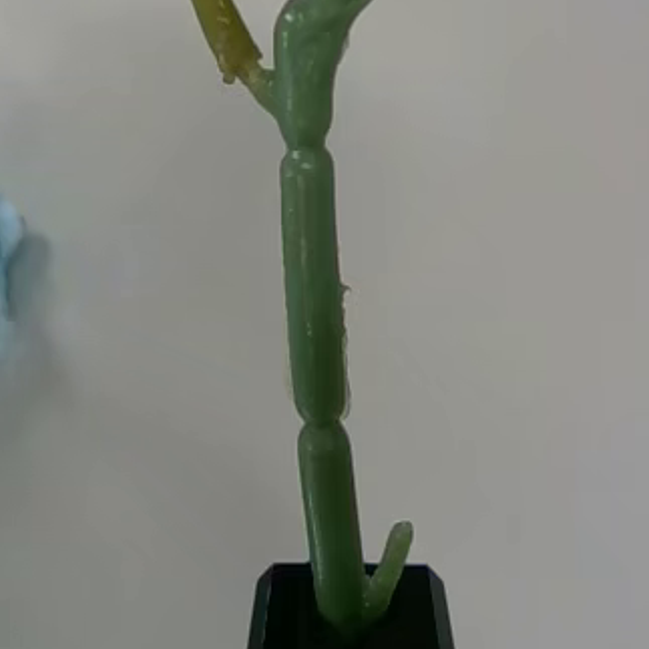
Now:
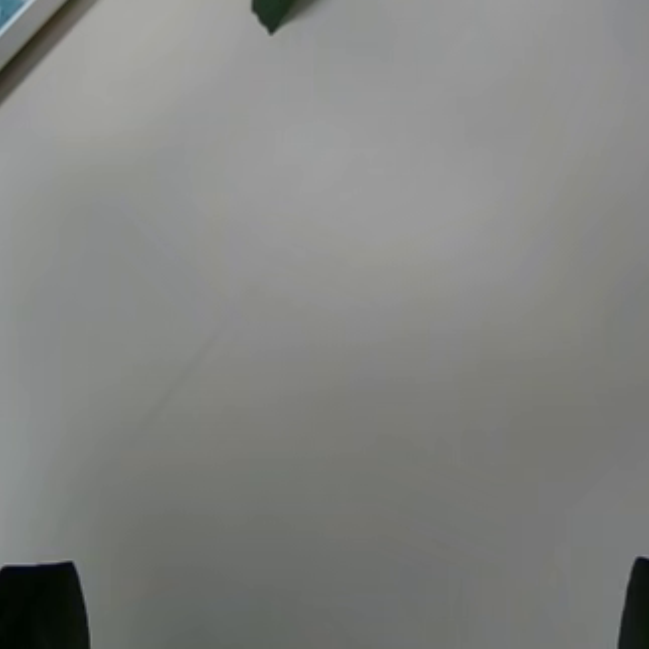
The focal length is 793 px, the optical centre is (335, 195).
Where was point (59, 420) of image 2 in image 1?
out of view
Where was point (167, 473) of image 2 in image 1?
[50, 400]
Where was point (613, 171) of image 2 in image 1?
out of view
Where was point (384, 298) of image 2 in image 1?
[212, 180]
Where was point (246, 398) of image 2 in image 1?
[105, 311]
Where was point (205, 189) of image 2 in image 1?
[25, 112]
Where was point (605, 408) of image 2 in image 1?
[426, 236]
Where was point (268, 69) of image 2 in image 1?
out of view
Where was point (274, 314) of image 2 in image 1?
[114, 222]
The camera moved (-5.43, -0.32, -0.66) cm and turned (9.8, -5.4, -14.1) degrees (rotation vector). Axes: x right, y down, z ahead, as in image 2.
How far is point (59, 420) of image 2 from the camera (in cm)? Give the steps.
Same point in image 1: out of view, so can't triangulate
Depth ~ 47.7 cm
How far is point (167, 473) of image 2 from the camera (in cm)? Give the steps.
Same point in image 1: (50, 400)
Lens distortion: small
With the camera's turn undone = (50, 400) rotated by (-9.8, 5.4, 14.1) degrees = (60, 472)
Parallax in x = 60 - 167 = -107 px
Pixels from centre = 60 - 335 = -275 px
Depth = (focal length * move right - pixels from centre * move ahead) / parallax = (793 * (-5.43) - (-275) * (-0.66)) / (-107) = (-4305.99 - 181.5) / (-107) = -4487.49 / (-107) = 41.9 cm
